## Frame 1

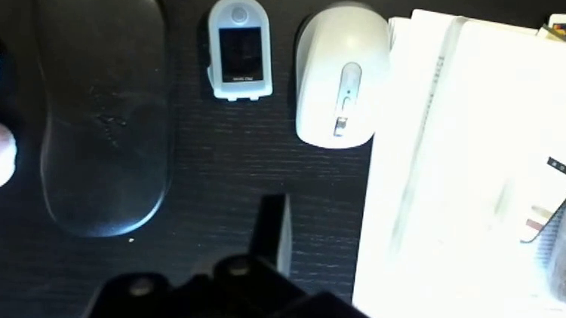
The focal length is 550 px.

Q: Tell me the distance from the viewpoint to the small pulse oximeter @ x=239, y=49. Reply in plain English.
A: The small pulse oximeter @ x=239, y=49 has a depth from the camera of 33.3 cm.
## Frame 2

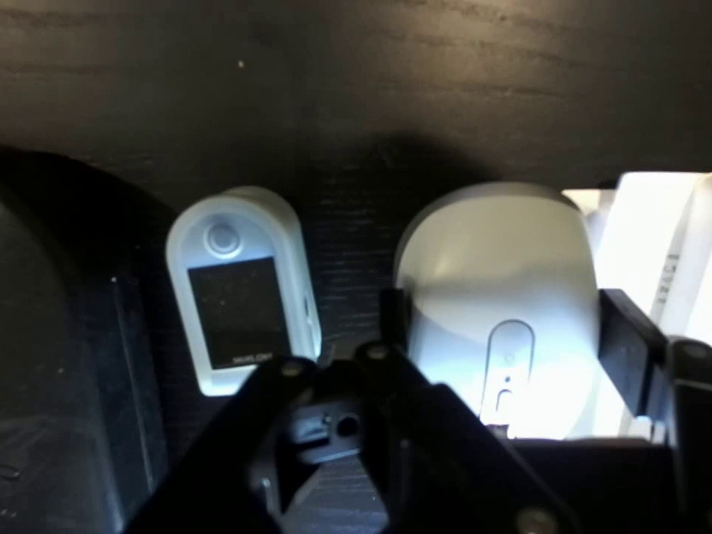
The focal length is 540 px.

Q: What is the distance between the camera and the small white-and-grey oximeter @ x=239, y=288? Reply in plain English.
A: Looking through the camera, the small white-and-grey oximeter @ x=239, y=288 is about 16.0 cm away.
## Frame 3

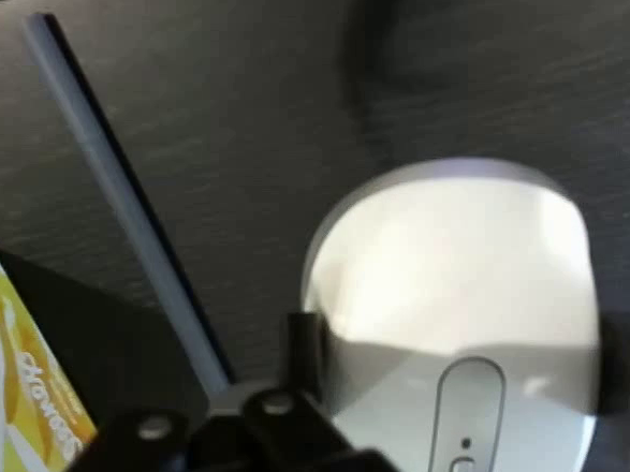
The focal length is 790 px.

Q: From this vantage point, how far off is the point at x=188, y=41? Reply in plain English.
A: The z-distance from the camera to the point at x=188, y=41 is 22.4 cm.
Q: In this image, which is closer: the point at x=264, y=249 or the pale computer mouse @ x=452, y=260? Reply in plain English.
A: Between the point at x=264, y=249 and the pale computer mouse @ x=452, y=260, the one closer to the camera is the pale computer mouse @ x=452, y=260.
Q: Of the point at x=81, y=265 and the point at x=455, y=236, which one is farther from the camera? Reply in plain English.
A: Of the two, the point at x=455, y=236 and the point at x=81, y=265, the farther is the point at x=81, y=265.
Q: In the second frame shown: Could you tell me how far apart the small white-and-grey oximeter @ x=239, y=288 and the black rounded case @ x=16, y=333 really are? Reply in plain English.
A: Measured in 3D, the distance from the small white-and-grey oximeter @ x=239, y=288 to the black rounded case @ x=16, y=333 is 5.8 cm.
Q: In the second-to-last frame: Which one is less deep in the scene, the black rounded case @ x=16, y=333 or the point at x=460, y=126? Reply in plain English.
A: When the black rounded case @ x=16, y=333 and the point at x=460, y=126 are compared by distance to the camera, the closer is the black rounded case @ x=16, y=333.
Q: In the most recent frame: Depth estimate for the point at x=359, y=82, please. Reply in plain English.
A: The scene depth at the point at x=359, y=82 is 22.6 cm.
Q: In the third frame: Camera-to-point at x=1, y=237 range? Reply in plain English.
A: Looking through the camera, the point at x=1, y=237 is about 24.6 cm away.
